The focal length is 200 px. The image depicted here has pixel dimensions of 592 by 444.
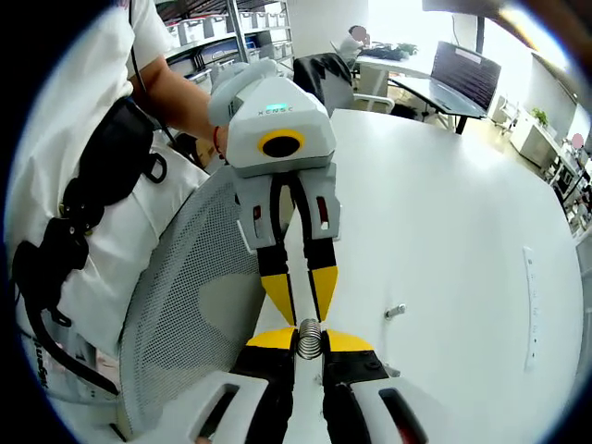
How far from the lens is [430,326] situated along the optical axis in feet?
0.769

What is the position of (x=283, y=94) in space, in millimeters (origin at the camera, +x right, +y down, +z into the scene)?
(-12, -83, 92)

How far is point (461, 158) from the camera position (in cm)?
40.5

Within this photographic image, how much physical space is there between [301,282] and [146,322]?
23.8 centimetres

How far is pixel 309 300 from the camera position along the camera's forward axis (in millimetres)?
284

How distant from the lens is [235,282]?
296mm

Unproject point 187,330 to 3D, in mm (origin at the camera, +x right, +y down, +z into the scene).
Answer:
(-167, 134, 221)

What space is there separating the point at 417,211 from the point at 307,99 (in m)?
0.330

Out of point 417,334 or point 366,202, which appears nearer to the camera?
point 417,334

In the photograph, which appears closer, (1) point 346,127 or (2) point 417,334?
(2) point 417,334

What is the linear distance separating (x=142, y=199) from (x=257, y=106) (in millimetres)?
159

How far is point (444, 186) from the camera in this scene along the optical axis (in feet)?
1.181

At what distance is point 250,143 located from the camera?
0.103 m

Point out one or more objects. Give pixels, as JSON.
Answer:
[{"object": "grey mesh chair", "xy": [194, 314]}]

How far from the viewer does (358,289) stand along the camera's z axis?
0.282 metres

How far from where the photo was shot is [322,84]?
0.795 meters

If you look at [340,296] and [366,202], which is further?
[366,202]

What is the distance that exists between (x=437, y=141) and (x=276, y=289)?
0.615 meters
